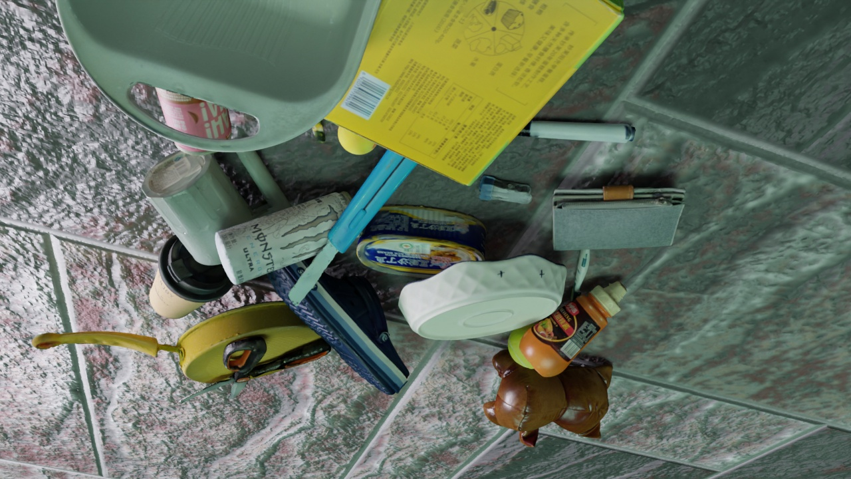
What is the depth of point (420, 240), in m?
0.677
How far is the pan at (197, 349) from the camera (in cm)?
80.7
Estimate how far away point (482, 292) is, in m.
0.705
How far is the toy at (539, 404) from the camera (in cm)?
89.8
